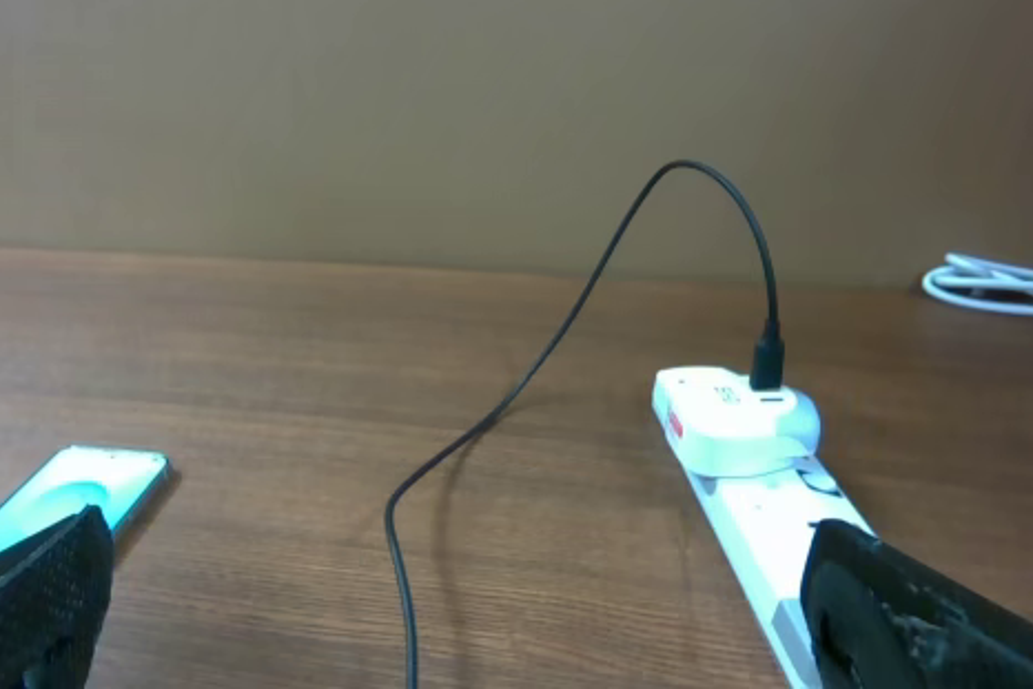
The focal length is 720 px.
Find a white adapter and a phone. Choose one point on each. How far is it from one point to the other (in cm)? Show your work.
White adapter: pixel (743, 433), depth ≈ 34.4 cm
Phone: pixel (107, 477), depth ≈ 37.6 cm
Difference in the image plane ≈ 32.3 cm
Depth difference = 37.6 - 34.4 = 3.2 cm
Distance = √(difference in the image plane² + depth difference²) = √(32.3² + 3.2²) = 32.5 cm
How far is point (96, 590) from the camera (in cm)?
9.2
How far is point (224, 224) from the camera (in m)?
0.665
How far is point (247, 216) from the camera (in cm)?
66.0
